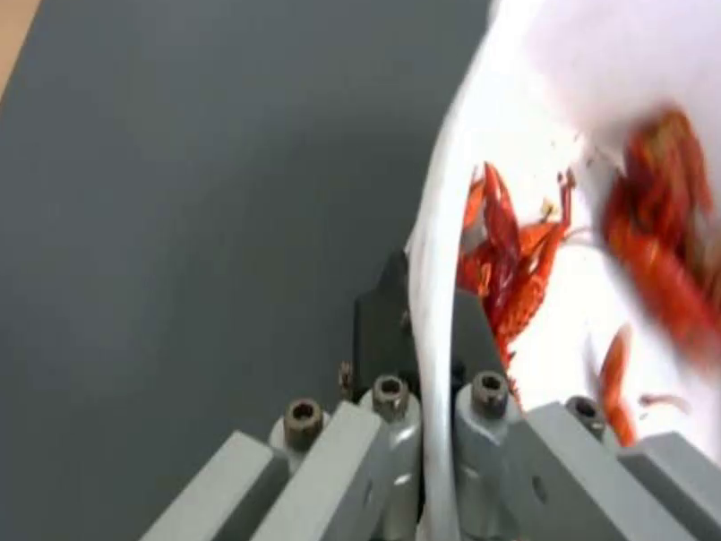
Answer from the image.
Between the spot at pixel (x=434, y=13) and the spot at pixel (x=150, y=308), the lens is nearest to the spot at pixel (x=150, y=308).
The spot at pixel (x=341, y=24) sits 10.6 inches from the camera.
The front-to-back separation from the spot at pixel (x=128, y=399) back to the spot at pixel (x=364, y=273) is 1.3 inches.
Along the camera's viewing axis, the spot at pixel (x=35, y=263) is 7.7 inches out.
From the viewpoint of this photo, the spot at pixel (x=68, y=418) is 7.0 inches away.
